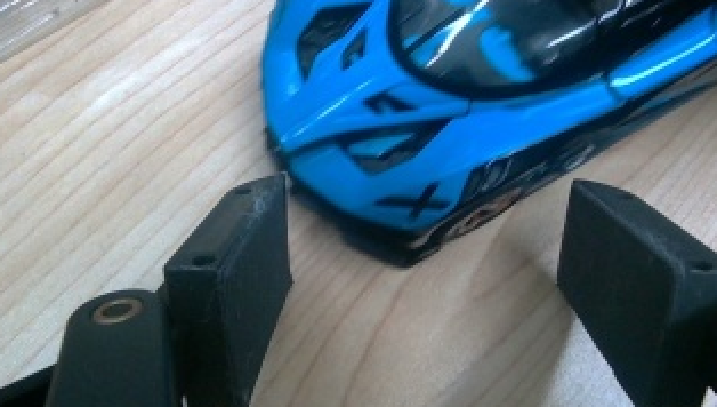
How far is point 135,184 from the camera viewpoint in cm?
11.7

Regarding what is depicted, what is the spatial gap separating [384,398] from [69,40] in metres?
0.122

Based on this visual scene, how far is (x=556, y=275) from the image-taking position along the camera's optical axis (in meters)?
0.108

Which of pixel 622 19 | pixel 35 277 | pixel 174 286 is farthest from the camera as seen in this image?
pixel 35 277

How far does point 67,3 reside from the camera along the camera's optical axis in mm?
139

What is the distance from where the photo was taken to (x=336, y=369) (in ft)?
0.330

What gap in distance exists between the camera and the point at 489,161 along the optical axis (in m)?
0.093

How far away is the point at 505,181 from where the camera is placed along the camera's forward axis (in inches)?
3.73

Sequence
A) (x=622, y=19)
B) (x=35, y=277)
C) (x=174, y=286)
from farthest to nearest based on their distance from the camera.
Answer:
(x=35, y=277) > (x=622, y=19) > (x=174, y=286)

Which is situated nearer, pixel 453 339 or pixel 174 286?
pixel 174 286

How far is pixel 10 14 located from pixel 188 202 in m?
0.078

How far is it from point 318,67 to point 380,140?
2.1 cm

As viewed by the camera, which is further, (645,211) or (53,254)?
(53,254)

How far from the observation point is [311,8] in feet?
0.345

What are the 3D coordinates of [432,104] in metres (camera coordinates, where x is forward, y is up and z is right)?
(0.095, 0.019, 0.014)

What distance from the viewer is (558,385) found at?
9.9cm

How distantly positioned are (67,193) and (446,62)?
0.295 feet

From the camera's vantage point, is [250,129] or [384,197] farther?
[250,129]

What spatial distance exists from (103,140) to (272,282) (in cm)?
6.6

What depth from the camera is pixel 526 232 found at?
112mm

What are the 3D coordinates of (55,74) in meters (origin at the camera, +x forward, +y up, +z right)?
(0.130, 0.033, -0.078)

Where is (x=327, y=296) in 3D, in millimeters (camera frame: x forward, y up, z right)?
(106, -20, -6)

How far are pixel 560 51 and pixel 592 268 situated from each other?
4.0cm
